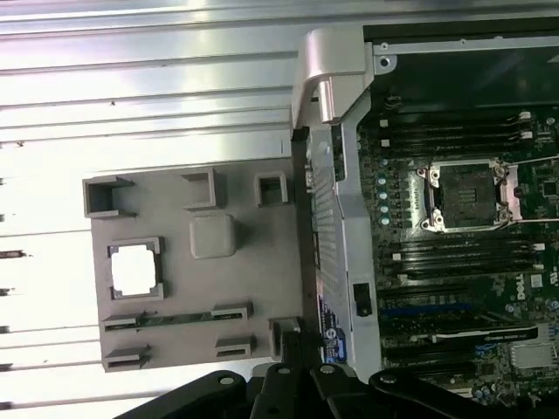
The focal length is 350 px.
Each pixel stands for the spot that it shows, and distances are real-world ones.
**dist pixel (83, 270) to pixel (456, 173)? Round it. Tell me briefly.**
Just about 41 centimeters.

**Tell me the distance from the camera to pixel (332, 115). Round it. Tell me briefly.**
About 22 centimeters from the camera.

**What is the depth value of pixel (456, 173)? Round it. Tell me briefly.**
Somewhere near 36 centimeters.

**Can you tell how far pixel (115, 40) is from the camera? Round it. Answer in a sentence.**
That's 38 centimeters.

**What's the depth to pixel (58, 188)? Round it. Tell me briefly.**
Approximately 37 centimeters.

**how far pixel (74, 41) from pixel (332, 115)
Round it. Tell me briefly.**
Roughly 33 centimeters in a straight line.

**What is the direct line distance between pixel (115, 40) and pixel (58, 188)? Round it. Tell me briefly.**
18 centimeters

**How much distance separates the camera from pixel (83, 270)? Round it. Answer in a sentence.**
It's roughly 37 centimeters from the lens.

